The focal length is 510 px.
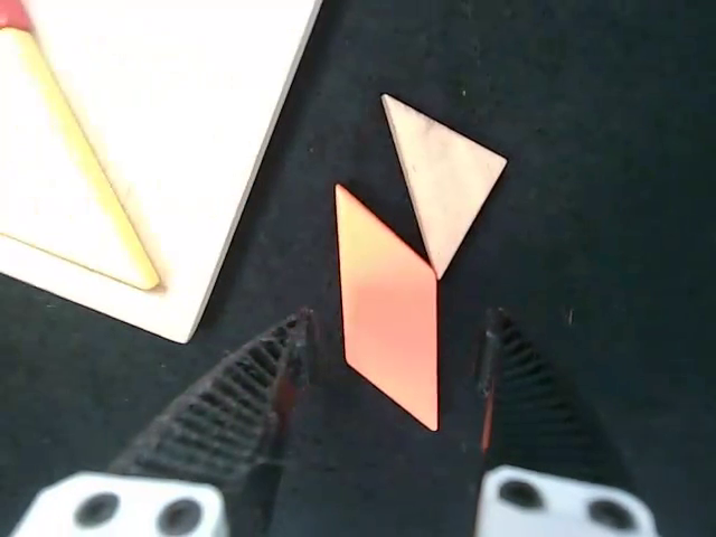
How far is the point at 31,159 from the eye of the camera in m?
0.131

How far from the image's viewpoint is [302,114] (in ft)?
0.425

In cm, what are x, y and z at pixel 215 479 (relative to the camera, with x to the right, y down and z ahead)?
(-2.2, 3.5, 8.1)

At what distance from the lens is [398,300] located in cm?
13.6

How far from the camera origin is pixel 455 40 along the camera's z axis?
12.6cm

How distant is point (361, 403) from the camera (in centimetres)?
15.2

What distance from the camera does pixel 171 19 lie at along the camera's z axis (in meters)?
0.123

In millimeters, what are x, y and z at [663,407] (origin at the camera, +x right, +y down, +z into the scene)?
(95, 45, 155)

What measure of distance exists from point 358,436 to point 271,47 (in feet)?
0.368

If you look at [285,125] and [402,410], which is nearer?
[285,125]

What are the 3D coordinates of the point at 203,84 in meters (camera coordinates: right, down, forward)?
(-0.037, -0.044, 0.127)

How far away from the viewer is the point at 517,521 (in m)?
0.071

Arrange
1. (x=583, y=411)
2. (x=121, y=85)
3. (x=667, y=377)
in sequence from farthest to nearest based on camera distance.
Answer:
(x=667, y=377) → (x=121, y=85) → (x=583, y=411)

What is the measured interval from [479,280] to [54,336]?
12.1cm

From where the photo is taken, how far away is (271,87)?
0.127 metres

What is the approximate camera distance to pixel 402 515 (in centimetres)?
16.4

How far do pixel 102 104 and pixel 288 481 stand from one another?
0.394ft

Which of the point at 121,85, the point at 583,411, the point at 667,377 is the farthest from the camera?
the point at 667,377

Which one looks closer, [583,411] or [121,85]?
[583,411]

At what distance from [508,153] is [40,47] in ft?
0.393

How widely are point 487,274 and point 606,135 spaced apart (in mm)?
47

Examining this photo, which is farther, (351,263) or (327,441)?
(327,441)

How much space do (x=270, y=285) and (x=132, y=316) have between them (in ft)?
0.127
